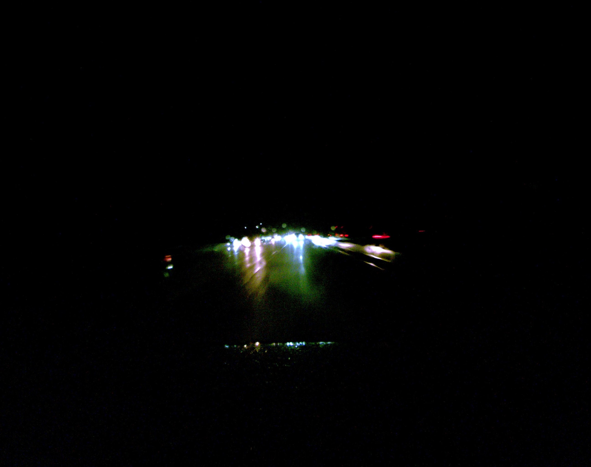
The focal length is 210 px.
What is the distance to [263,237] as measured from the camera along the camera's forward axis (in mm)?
38237

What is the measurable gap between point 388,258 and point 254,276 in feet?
17.3

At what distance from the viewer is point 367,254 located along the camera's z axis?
33.3 ft

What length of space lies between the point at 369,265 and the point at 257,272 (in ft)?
16.9

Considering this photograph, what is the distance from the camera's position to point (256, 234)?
35143 millimetres

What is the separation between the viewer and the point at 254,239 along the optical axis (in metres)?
35.2

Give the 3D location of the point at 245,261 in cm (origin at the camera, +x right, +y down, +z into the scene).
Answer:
(-336, 169, 1359)

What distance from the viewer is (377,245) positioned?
44.5ft

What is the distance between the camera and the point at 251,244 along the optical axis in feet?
115

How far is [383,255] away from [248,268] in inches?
258

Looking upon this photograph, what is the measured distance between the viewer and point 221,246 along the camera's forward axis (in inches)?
1906

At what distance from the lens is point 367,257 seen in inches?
401

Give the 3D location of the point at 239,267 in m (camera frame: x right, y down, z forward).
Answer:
(-3.07, 1.70, 11.11)

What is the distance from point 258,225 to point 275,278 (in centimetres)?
2874

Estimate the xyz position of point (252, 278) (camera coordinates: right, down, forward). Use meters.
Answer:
(-1.74, 1.67, 8.17)

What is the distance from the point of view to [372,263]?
29.9 ft
